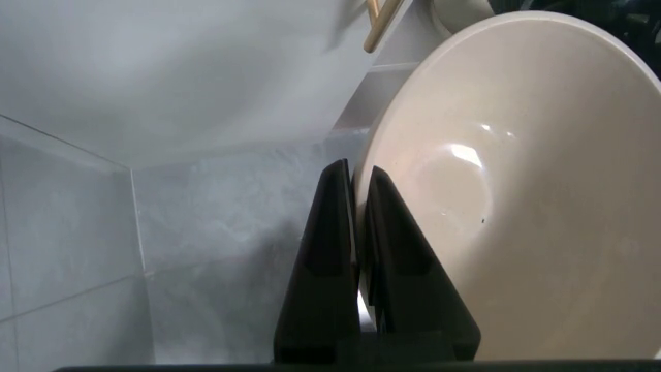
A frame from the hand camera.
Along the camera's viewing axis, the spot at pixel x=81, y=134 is 0.450 meters out.
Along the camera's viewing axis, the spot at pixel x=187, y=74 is 0.343 meters out.
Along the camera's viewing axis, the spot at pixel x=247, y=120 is 0.525 meters out.
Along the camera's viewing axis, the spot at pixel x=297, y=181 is 0.815 meters out.
